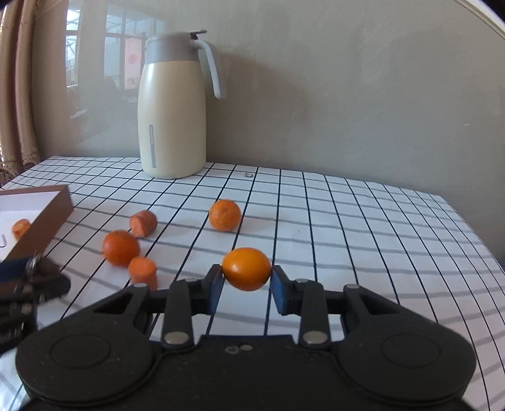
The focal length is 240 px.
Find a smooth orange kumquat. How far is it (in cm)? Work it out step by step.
Position in the image: (247, 268)
Edges: (230, 252), (263, 285)
Apparent size = sqrt((263 - 230)^2 + (285 - 252)^2) = 47 px
Real size: about 2.9 cm
Distance from the camera = focal length * real size / apparent size = 240 * 2.9 / 47 = 14.8 cm
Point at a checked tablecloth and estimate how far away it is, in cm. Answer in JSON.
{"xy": [362, 227], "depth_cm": 32.4}
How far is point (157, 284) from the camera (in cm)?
21.3
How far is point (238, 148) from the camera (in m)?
0.504
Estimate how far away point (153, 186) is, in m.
0.401
